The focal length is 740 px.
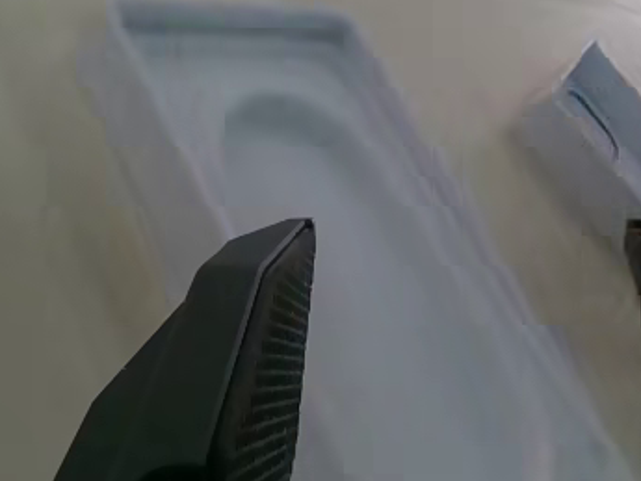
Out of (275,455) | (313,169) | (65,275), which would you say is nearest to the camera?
(275,455)

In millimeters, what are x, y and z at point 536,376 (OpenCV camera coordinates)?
(72, 46, 243)

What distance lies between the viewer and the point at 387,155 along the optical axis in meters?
0.258

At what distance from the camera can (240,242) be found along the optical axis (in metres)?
0.091

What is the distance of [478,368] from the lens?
23.4cm

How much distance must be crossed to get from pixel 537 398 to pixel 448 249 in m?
0.057

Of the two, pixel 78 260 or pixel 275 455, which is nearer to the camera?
pixel 275 455

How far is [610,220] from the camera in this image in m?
0.338

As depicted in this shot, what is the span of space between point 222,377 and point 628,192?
0.306 meters

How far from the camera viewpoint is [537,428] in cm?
23.3

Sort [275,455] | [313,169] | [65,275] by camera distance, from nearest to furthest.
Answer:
[275,455], [65,275], [313,169]

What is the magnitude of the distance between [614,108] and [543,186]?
98mm

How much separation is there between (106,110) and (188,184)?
1.22 inches

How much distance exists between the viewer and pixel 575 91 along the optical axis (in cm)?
39.5

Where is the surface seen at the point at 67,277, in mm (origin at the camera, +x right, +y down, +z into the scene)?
(-56, 8, 171)

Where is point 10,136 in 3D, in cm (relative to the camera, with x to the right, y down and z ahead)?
(-7.3, -2.5, 18.1)

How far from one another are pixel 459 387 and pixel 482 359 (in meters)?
0.015

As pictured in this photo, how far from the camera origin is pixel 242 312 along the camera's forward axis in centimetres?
7.4

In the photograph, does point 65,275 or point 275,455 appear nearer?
point 275,455

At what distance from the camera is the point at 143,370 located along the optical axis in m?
0.070

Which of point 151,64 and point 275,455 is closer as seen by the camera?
point 275,455

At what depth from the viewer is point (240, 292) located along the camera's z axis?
76 millimetres

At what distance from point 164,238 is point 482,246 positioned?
0.399 ft
